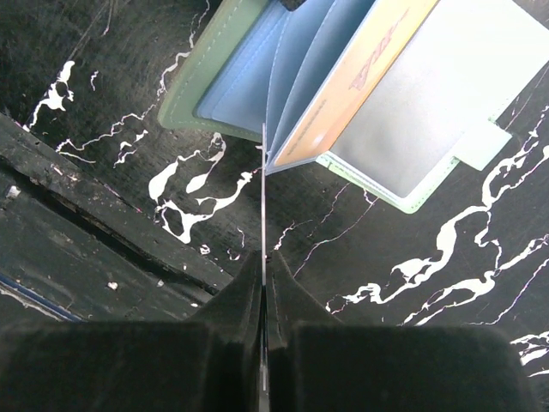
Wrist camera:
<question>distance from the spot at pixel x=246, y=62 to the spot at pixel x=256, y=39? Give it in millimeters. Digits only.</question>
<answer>8</answer>
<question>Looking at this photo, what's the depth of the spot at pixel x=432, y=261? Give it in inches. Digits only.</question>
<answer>9.1</answer>
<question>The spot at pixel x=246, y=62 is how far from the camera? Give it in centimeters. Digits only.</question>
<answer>12.7</answer>
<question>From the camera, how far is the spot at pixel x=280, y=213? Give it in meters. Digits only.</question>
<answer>0.211</answer>
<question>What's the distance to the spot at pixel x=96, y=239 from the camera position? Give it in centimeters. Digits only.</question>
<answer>21.9</answer>
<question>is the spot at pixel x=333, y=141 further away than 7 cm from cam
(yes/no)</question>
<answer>Yes</answer>
